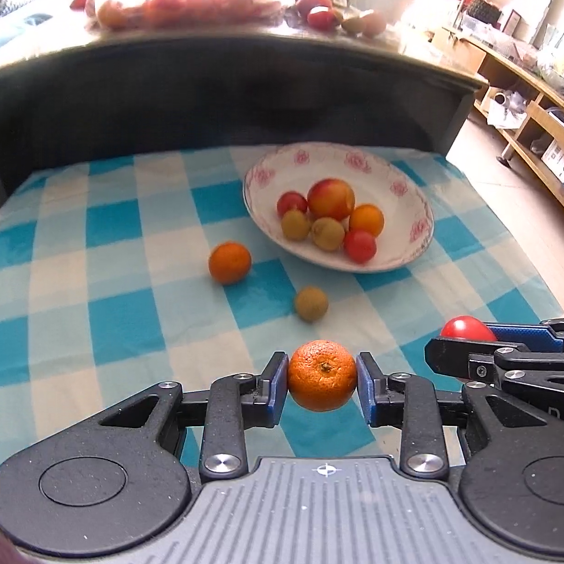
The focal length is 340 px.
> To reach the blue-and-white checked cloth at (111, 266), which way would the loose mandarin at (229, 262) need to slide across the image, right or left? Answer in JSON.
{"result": "left"}
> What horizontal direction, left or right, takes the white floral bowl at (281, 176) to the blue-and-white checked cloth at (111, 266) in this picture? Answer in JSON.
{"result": "left"}
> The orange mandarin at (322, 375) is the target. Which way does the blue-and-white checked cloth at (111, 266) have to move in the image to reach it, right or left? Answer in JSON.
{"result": "right"}
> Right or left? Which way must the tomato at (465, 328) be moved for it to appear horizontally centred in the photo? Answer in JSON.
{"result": "left"}
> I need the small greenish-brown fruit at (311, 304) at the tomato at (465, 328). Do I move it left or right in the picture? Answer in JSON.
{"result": "right"}
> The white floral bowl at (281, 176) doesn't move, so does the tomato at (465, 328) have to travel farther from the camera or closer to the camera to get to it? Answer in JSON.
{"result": "farther"}
